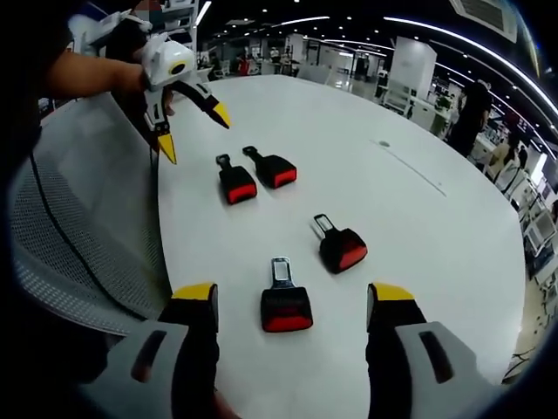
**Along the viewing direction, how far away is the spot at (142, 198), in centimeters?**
The depth is 27.0 centimeters.

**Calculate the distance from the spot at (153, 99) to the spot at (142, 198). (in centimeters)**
That's roughly 17.9 centimeters.

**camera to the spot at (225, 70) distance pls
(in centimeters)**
363.4 centimeters from the camera.

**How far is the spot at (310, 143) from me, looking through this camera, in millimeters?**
The camera is 472 millimeters from the spot at (310, 143).

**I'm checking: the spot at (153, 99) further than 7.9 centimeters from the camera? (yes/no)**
yes

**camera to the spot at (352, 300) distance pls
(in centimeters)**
Roughly 19.4 centimeters.

